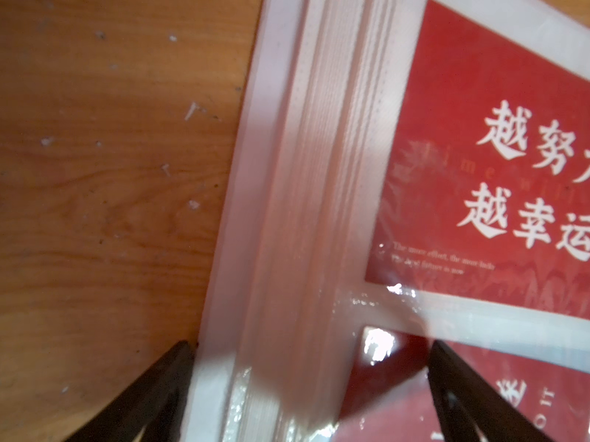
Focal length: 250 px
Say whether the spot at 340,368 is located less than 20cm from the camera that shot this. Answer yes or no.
Yes

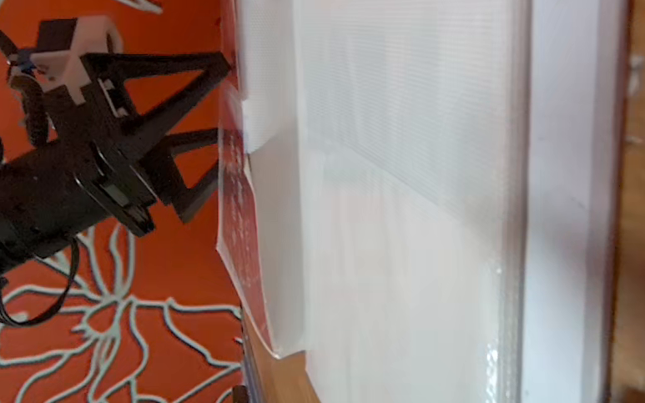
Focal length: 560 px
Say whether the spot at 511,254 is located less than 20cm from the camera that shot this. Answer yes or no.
Yes

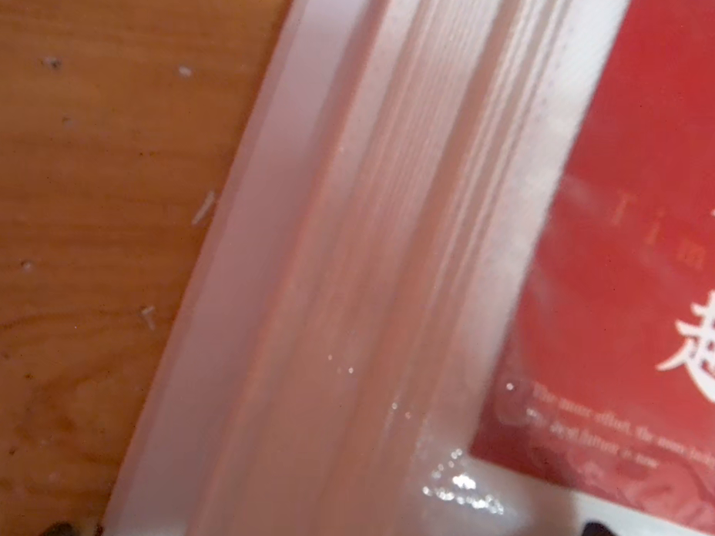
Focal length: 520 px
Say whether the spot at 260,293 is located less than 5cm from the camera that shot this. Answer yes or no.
No

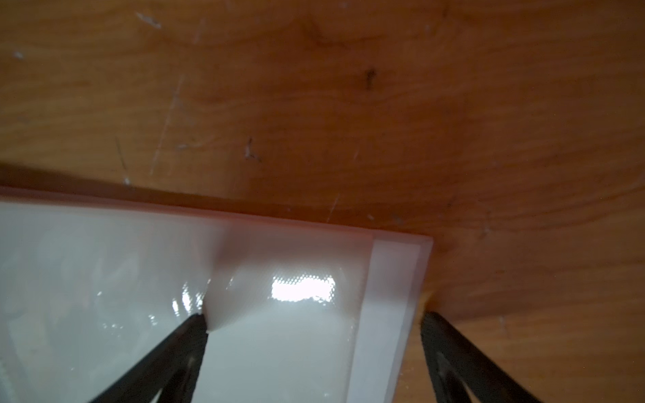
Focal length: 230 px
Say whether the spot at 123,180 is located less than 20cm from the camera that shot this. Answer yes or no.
Yes

